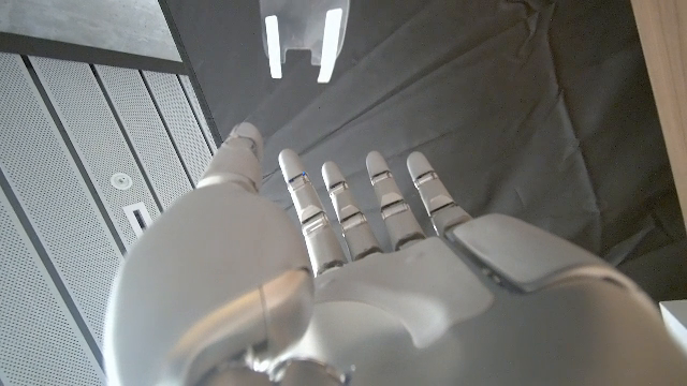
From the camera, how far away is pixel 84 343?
837 mm

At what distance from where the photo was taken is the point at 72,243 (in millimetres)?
881

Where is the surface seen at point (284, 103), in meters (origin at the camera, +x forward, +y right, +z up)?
(0.588, -0.131, 0.217)

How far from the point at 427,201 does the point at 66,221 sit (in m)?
1.30

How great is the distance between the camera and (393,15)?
0.44 m

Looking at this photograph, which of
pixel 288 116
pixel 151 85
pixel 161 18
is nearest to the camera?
pixel 288 116

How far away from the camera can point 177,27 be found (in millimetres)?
730

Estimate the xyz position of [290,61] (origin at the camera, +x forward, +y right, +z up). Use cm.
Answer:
(55.4, -11.1, 29.3)

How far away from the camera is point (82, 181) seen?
954 mm

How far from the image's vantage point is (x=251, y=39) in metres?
0.59

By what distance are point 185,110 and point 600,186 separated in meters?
1.72

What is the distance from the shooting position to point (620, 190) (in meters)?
0.38

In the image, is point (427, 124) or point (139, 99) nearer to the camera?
point (427, 124)

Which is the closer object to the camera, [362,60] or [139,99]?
[362,60]

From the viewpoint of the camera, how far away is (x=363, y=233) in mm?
125

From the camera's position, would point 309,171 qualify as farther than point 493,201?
Yes

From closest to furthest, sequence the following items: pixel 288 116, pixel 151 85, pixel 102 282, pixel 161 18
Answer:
1. pixel 288 116
2. pixel 102 282
3. pixel 161 18
4. pixel 151 85

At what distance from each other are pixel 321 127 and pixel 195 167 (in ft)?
3.57

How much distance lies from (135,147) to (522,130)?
1.48 meters

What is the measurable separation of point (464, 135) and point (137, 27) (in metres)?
1.50

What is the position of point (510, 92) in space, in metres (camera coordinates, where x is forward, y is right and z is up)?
(0.408, 0.294, 0.167)

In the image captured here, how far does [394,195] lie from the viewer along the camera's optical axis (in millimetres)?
134

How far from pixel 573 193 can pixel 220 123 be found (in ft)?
2.77
